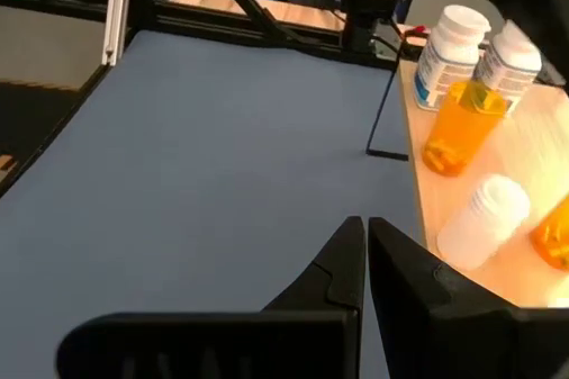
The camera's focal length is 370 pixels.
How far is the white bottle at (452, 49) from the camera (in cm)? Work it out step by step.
True size ≈ 8.8 cm
Endpoints: (427, 108), (470, 9)
Size in the image = √((470 - 427)² + (108 - 9)²) = 108 px
Depth = focal length × true size / size in the image = 370 × 8.8 / 108 = 30.1 cm
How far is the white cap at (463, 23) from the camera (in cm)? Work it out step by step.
True size ≈ 3.6 cm
Endpoints: (443, 13), (483, 33)
Size in the image = √((483 - 443)² + (33 - 13)²) = 45 px
Depth = focal length × true size / size in the image = 370 × 3.6 / 45 = 29.6 cm
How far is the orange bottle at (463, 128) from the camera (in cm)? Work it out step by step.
True size ≈ 7.2 cm
Endpoints: (441, 174), (484, 86)
Size in the image = √((484 - 441)² + (174 - 86)²) = 98 px
Depth = focal length × true size / size in the image = 370 × 7.2 / 98 = 27.2 cm
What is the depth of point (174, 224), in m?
0.379
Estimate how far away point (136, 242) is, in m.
0.359
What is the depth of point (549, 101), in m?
0.393
